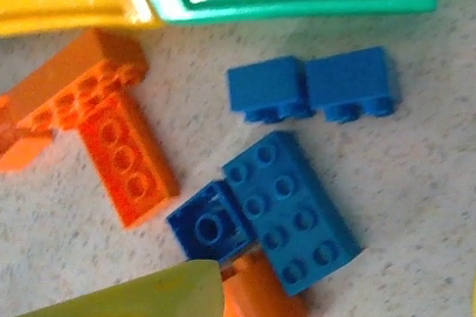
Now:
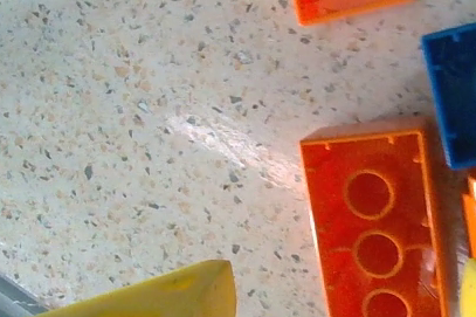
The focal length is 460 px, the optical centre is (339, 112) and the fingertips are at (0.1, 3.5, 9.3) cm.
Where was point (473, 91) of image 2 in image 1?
[195, 236]
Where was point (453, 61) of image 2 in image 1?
[183, 224]
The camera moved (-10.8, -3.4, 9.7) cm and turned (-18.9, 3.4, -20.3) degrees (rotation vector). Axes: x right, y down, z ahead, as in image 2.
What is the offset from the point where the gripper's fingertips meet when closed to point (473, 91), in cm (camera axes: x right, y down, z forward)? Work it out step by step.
In image 1: (195, 236)
Lens distortion: small
Without the rotation = (195, 236) rotated by (18.9, -3.4, 20.3) degrees = (159, 23)
Disparity in x = 159 - 473 = -314 px
Pixels from centre = 159 - 339 = -180 px
Depth = (focal length * move right - pixels from centre * move ahead) / disparity = (460 * (-10.8) - (-180) * 9.7) / (-314) = (-4968 - (-1746)) / (-314) = -3222 / (-314) = 10.3 cm
Right of the camera = (x - centre x) * depth / focal length = (473 - 339) * 10.3 / 460 = 3.0 cm
Down from the camera = (y - centre y) * depth / focal length = (91 - 112) * 10.3 / 460 = -0.5 cm
From the fingertips = (right, down, depth) - fingertips = (3.0, -0.5, 10.3) - (0.1, 3.5, 9.3) = (2.9, -4.0, 1.0) cm
Between the fingers? no
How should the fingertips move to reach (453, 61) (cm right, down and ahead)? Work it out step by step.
In image 1: (183, 224)
Lens distortion: small
Without the rotation = (183, 224) rotated by (18.9, -3.4, 20.3) degrees = (150, 7)
Disparity in x = 150 - 453 = -303 px
Pixels from centre = 150 - 339 = -189 px
Depth = (focal length * move right - pixels from centre * move ahead) / disparity = (460 * (-10.8) - (-189) * 9.7) / (-303) = (-4968 - (-1833.3)) / (-303) = -3134.7 / (-303) = 10.3 cm
Right of the camera = (x - centre x) * depth / focal length = (453 - 339) * 10.3 / 460 = 2.6 cm
Down from the camera = (y - centre y) * depth / focal length = (61 - 112) * 10.3 / 460 = -1.1 cm
From the fingertips = (right, down, depth) - fingertips = (2.6, -1.1, 10.3) - (0.1, 3.5, 9.3) = (2.5, -4.6, 1.0) cm
Between the fingers? no
